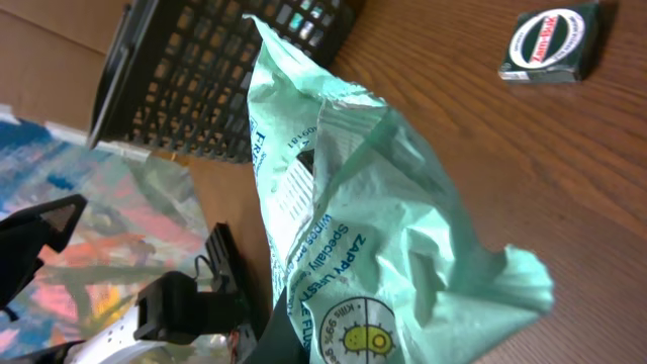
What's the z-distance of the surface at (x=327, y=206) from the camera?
about 73 mm
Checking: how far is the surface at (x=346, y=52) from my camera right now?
about 533 mm
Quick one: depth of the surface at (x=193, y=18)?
about 410 mm
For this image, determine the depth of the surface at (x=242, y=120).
about 539 mm
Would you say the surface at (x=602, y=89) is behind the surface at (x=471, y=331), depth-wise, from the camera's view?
yes
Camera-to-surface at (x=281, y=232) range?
about 80 mm
